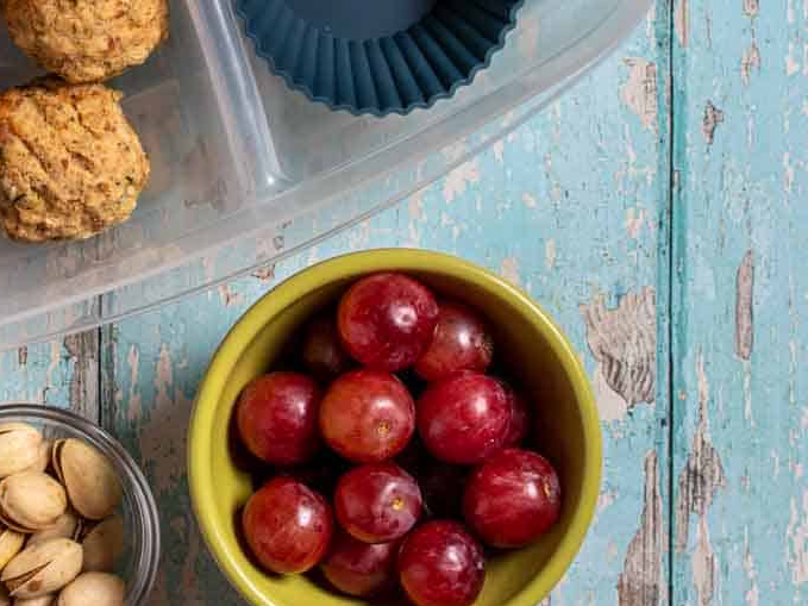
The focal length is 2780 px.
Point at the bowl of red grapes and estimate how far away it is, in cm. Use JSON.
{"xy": [395, 455], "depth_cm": 58.8}
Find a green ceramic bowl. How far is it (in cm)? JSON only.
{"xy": [505, 570], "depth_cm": 58.8}
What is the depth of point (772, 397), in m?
0.642
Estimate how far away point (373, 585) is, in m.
0.590
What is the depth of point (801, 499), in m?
0.643
